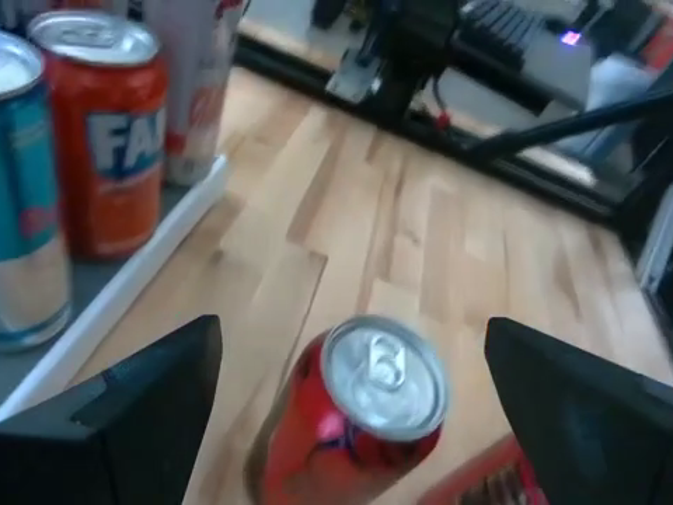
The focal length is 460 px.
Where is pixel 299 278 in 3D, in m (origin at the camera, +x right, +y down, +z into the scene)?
(-0.030, 0.021, 0.368)

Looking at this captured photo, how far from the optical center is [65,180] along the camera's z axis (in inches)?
8.54

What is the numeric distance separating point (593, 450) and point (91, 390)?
3.11 inches

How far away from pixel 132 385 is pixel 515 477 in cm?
18.1

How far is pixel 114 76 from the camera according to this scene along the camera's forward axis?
19.4 cm

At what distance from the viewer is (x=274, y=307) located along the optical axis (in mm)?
337

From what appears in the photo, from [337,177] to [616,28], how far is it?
4026mm

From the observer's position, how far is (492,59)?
829mm

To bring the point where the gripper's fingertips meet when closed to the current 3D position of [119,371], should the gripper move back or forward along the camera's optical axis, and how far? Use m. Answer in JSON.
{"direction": "back", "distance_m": 0.037}

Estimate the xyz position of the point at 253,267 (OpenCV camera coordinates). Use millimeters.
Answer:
(-66, 12, 358)

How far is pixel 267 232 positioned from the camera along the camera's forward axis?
39.3 cm

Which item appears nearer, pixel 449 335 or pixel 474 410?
pixel 474 410

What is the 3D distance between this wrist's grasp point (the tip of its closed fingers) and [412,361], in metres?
0.09

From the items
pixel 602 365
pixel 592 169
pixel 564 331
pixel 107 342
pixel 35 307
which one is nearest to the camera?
pixel 602 365

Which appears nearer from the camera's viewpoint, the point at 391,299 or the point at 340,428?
the point at 340,428

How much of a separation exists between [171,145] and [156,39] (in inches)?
3.70

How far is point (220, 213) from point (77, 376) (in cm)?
18.0

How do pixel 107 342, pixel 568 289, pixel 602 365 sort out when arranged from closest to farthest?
pixel 602 365 < pixel 107 342 < pixel 568 289

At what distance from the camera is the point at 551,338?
0.09 meters

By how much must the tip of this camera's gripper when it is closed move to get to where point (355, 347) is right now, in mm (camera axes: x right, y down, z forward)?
(3, 18, 73)

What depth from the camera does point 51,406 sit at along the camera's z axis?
61mm

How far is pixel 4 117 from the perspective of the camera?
0.454 ft

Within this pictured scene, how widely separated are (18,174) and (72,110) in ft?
0.18

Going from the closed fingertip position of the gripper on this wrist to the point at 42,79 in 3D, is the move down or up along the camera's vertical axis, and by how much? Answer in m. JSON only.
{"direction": "up", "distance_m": 0.080}

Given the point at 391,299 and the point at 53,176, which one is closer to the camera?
the point at 53,176

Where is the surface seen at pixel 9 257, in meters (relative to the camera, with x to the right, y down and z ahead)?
(-0.128, 0.002, 0.170)

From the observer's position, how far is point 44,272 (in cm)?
19.0
